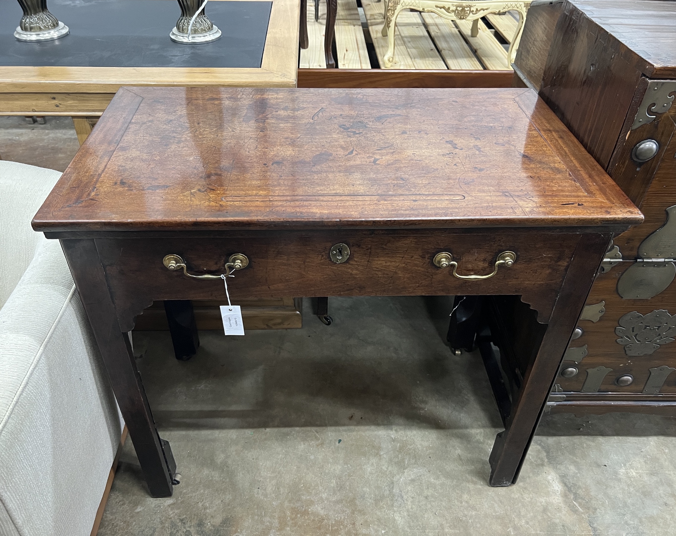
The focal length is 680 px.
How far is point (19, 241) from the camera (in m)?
1.326
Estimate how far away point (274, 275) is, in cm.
107.1
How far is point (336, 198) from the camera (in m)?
1.030
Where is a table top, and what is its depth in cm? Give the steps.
Pixel: (331, 163)
Edge pixels: (71, 163), (596, 163)
Size in the image = 596 - 71 = 525 px
Real size ≈ 85.3 cm
Distance from the camera = focal length * real size / size in the image = 680 * 85.3 / 525 = 110.5 cm
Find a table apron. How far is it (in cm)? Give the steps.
Pixel: (332, 277)
Edge pixels: (105, 271), (568, 260)
Size in the image = sqrt((568 - 105)^2 + (271 - 260)^2) = 463 px
Real size ≈ 72.0 cm
Distance from the camera = focal length * real size / size in the image = 680 * 72.0 / 463 = 105.7 cm
